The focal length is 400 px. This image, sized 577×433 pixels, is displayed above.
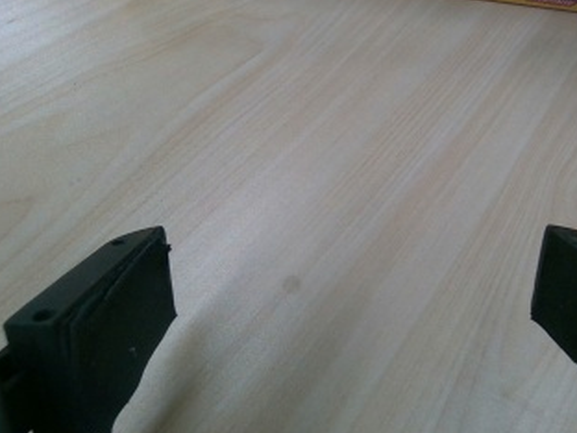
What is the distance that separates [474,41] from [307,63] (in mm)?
97

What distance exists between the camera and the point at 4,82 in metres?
0.159

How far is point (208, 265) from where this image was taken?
0.139 metres

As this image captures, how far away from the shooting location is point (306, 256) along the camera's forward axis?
145 mm

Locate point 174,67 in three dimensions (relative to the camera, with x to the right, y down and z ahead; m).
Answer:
(-0.048, -0.063, 0.173)

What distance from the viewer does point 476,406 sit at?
13.0cm

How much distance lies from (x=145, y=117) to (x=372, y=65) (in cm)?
10.6

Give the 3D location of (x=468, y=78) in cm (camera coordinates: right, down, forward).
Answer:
(9.1, -7.0, 19.6)

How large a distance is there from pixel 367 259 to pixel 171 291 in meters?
0.078

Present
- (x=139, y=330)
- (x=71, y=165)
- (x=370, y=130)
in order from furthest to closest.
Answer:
1. (x=370, y=130)
2. (x=71, y=165)
3. (x=139, y=330)

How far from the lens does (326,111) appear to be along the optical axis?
0.175 metres

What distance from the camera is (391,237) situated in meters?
0.153

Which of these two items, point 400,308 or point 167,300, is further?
point 400,308

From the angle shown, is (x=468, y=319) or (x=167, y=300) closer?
(x=167, y=300)

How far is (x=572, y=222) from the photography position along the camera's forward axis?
0.549ft

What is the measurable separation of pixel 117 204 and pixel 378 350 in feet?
0.339

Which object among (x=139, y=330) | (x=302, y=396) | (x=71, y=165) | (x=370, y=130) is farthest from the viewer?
(x=370, y=130)

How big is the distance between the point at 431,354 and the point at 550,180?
0.103m

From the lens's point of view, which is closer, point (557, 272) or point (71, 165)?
point (557, 272)

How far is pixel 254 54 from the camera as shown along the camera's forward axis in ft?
0.600

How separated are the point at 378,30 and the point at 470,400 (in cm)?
17.3

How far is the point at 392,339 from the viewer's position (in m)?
0.136

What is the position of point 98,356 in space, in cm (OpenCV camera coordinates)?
(-3.1, 2.3, 6.7)
